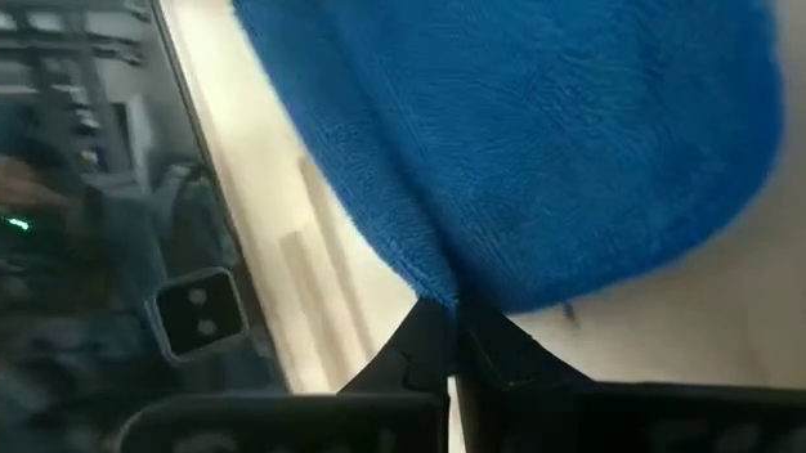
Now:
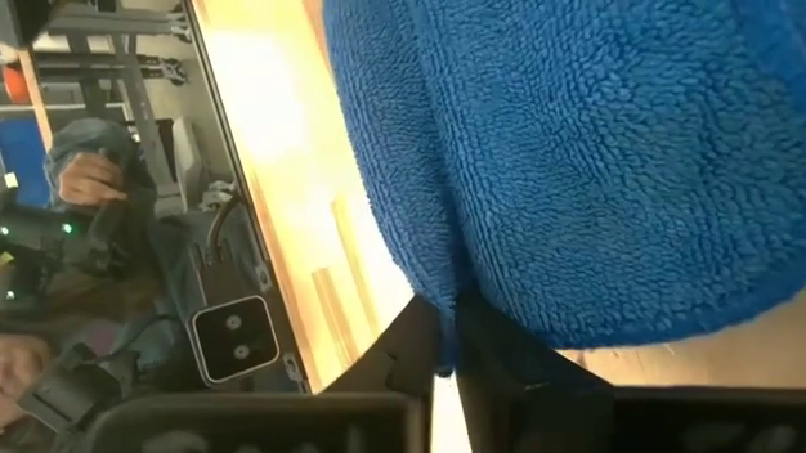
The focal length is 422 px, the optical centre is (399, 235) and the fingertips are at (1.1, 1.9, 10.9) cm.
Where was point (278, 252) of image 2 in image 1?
[244, 219]
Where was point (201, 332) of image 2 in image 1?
[162, 308]
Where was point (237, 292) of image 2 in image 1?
[201, 263]
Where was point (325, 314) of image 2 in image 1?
[295, 284]
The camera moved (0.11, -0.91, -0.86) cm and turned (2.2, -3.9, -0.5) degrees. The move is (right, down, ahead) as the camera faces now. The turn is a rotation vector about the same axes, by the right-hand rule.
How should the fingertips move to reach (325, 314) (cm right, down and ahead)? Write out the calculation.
In image 1: (295, 284)
Lens distortion: small
With the camera's turn undone = (295, 284) rotated by (-2.2, 3.9, 0.5) degrees = (324, 299)
Disparity in y = 299 - 314 = -15 px
Pixels from centre = 299 - 235 = 64 px
Depth = (focal length * move down - pixels from centre * move ahead) / disparity = (422 * (-0.91) - 64 * (-0.86)) / (-15) = (-384.02 - (-55.04)) / (-15) = -328.98 / (-15) = 21.9 cm
Right of the camera = (x - centre x) * depth / focal length = (325 - 399) * 21.9 / 422 = -3.8 cm
Down from the camera = (y - centre y) * depth / focal length = (314 - 235) * 21.9 / 422 = 4.1 cm
Offset = (right, down, depth) - fingertips = (-3.8, 4.1, 21.9) - (1.1, 1.9, 10.9) = (-4.9, 2.2, 11.0) cm
Would the fingertips close on that exact spot? no
